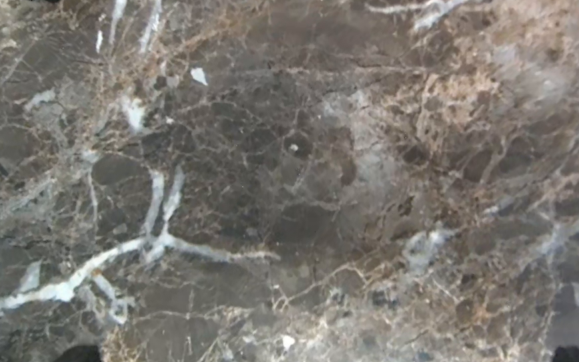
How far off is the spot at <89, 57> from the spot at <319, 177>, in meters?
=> Around 0.111 meters.
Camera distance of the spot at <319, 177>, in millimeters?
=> 163 millimeters.
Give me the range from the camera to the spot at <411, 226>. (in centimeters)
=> 15.3 centimeters or so.
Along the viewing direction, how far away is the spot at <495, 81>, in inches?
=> Maybe 5.7 inches.
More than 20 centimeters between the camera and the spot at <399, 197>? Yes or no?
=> no
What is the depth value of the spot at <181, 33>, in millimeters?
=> Around 180 millimeters.
